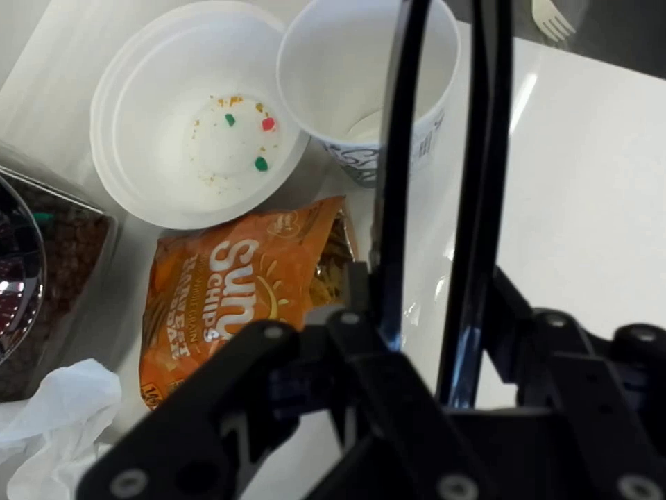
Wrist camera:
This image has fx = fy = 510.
> How far is the white bowl at column 137, row 126 to the spot at pixel column 277, row 331, in cm? Format: JSON
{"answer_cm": 29.4}
> Measure the orange chip bag at column 212, row 292 to the spot at pixel column 46, row 296, straight line. In cm, please. Format: JSON
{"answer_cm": 9.7}
> In this image, which is closer: the white bowl at column 137, row 126 or the orange chip bag at column 212, row 292? Format: JSON
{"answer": "orange chip bag"}
> how much farther is the spot at pixel column 370, row 123 compared to the spot at pixel column 46, row 296
In cm, please. Format: JSON
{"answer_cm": 6.7}
